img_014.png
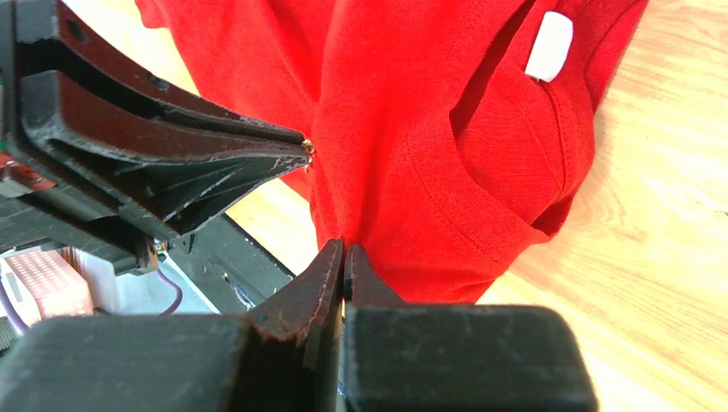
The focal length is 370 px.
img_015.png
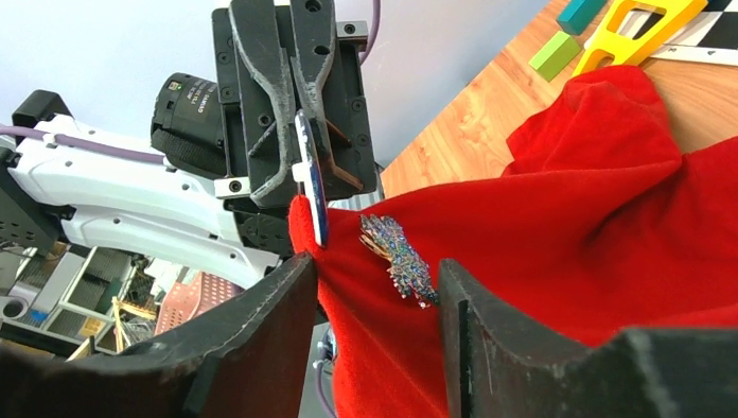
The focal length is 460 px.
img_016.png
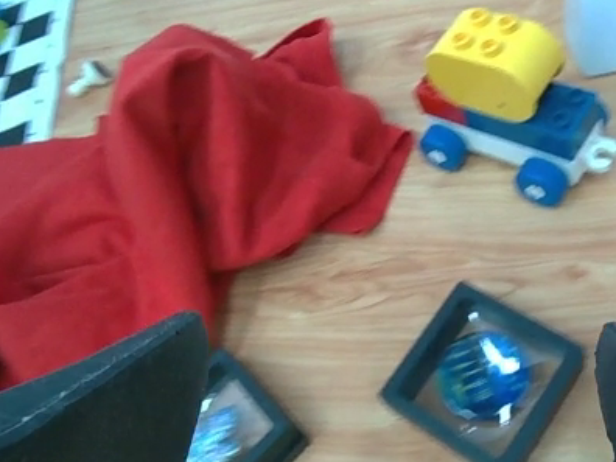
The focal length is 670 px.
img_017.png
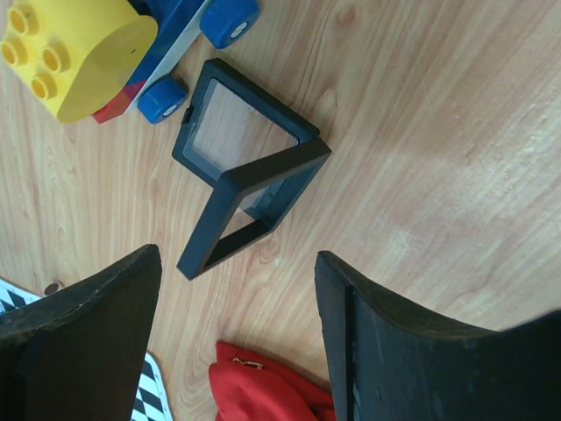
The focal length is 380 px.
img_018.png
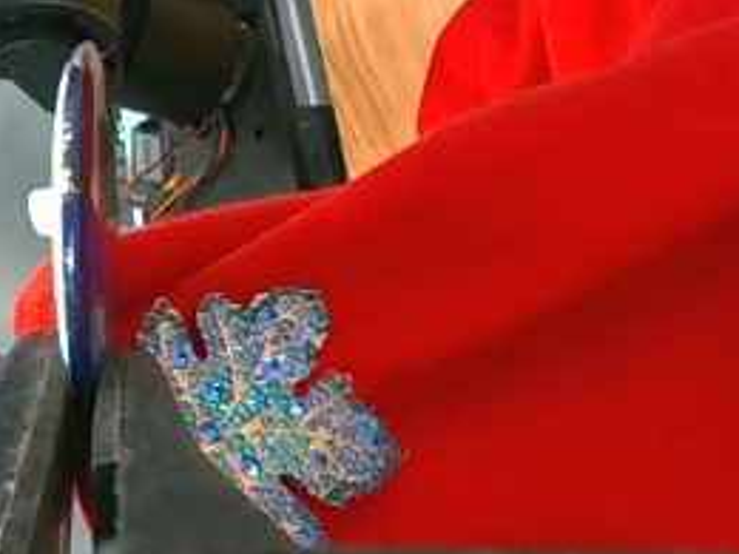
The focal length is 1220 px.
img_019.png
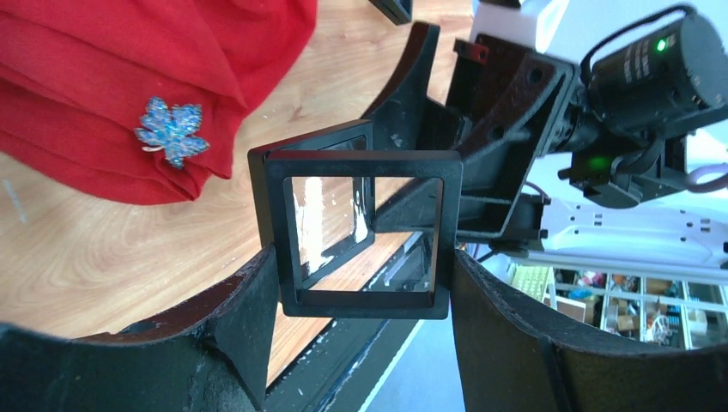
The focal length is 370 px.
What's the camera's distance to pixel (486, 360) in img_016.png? Seen from the camera, pixel (486, 360) in img_016.png lies at a depth of 297mm.
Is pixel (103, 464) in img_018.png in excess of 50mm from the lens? Yes
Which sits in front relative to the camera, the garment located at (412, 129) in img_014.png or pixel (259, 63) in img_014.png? Of the garment located at (412, 129) in img_014.png and pixel (259, 63) in img_014.png, nearest the camera position is the garment located at (412, 129) in img_014.png.
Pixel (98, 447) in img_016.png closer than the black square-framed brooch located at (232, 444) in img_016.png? Yes
